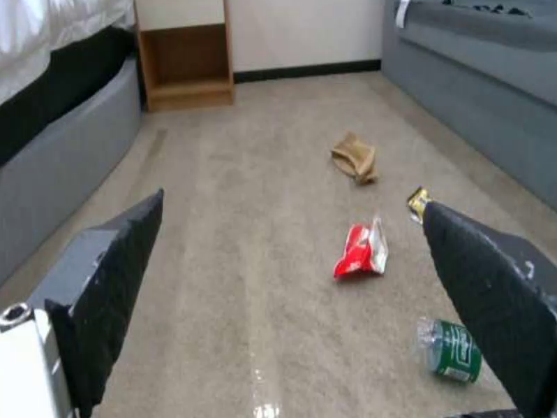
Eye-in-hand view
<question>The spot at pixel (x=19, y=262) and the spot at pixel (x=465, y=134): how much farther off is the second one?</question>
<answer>About 41.2 cm.</answer>
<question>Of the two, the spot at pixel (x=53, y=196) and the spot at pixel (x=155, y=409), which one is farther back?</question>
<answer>The spot at pixel (x=53, y=196).</answer>
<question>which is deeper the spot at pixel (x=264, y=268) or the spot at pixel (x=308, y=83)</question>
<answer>The spot at pixel (x=308, y=83).</answer>
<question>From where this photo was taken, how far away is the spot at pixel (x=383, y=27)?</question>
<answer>About 183.0 cm.</answer>
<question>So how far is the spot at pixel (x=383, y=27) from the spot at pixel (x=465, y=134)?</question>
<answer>About 85.6 cm.</answer>
